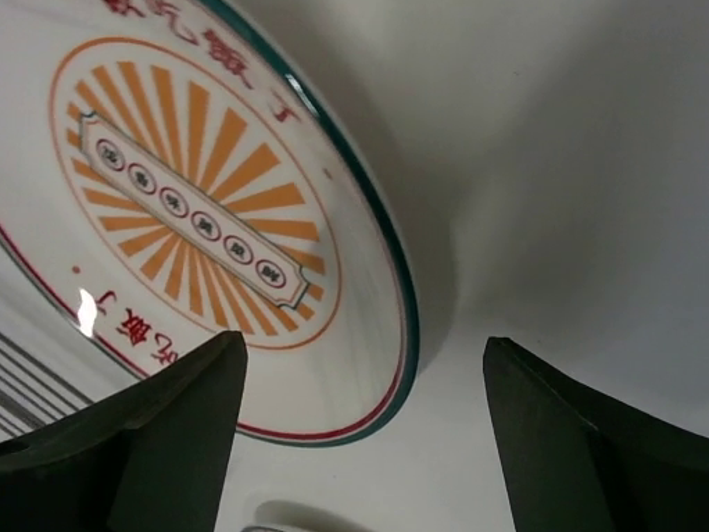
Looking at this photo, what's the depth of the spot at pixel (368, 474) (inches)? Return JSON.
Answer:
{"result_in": 10.1}
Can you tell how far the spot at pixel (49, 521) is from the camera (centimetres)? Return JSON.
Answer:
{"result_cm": 6.2}
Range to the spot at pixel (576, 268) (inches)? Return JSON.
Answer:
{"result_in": 5.3}
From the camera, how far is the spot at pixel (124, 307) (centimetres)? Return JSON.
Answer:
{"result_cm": 25.5}
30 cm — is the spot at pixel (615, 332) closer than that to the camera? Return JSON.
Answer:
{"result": true}
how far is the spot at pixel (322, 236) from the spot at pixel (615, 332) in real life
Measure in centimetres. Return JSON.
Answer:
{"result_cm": 8.8}
